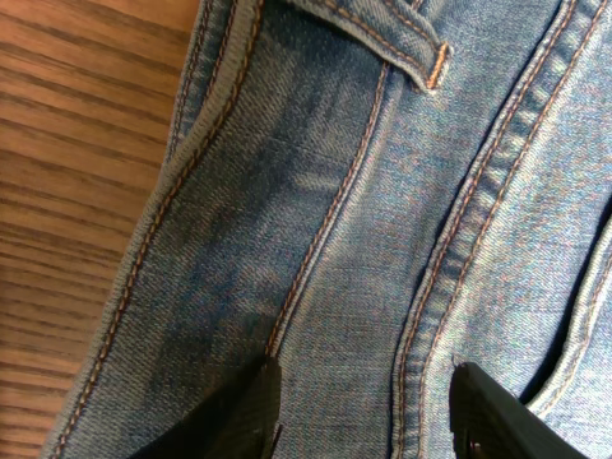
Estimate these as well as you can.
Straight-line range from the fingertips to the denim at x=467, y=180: 2.4 inches.
